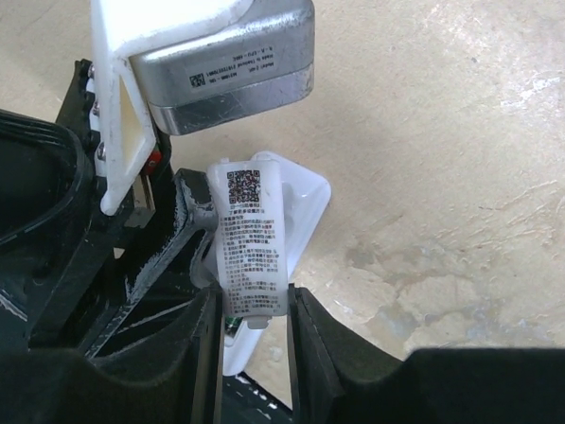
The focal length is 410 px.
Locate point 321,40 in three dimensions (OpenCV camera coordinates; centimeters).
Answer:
(2.1, -9.4, 22.7)

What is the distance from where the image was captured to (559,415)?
0.031 m

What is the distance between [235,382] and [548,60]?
10.07 inches

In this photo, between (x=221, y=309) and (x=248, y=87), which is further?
(x=221, y=309)

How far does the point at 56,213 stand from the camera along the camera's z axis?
0.122 meters

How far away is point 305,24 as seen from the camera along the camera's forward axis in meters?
0.091

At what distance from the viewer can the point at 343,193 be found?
0.783ft

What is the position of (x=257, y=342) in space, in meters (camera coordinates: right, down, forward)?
(-0.016, 0.081, 0.256)

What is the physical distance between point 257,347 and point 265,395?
1.26 inches

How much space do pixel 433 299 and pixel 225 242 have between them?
15.5 centimetres

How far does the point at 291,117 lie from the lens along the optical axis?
23.5cm

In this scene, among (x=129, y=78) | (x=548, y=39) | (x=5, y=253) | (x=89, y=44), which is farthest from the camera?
(x=89, y=44)

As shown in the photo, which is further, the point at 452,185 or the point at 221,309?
the point at 452,185

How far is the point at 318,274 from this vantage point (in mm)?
247

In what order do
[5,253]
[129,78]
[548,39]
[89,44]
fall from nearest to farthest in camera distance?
[129,78] < [5,253] < [548,39] < [89,44]

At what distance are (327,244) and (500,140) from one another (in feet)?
0.358

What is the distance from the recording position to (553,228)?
0.758 ft

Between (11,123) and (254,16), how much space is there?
0.277ft

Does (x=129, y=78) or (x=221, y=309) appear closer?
(x=129, y=78)

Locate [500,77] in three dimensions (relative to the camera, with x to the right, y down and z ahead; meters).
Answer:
(0.115, -0.072, 0.223)

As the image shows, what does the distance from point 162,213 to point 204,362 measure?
59 millimetres

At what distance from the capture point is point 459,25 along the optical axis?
0.221 meters

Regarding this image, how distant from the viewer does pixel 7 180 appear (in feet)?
0.376
